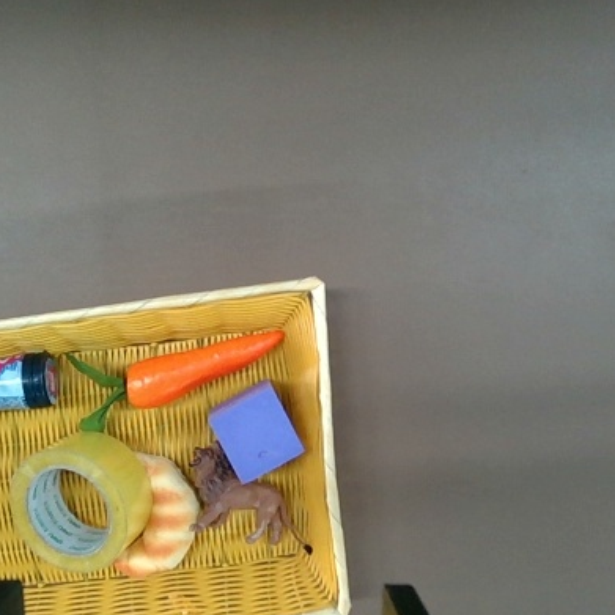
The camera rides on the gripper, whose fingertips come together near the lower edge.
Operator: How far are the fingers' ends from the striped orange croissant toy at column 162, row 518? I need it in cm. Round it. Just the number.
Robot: 38
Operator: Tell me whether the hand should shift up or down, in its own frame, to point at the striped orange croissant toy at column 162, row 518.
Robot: down
